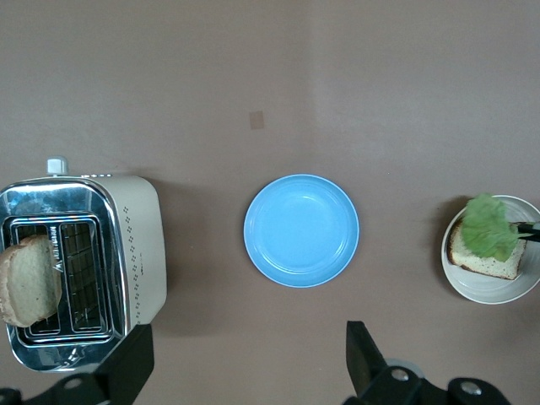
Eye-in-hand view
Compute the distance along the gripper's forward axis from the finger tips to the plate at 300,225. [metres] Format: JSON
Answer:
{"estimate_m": 0.415}
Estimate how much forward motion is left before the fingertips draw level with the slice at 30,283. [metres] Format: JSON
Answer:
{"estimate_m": 0.216}
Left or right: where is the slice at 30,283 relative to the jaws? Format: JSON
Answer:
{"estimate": "left"}
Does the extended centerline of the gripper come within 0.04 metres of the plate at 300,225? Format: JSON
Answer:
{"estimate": false}
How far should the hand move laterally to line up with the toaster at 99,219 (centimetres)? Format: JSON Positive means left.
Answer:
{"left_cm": 20.0}
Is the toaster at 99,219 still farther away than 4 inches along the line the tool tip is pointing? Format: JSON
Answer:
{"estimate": true}
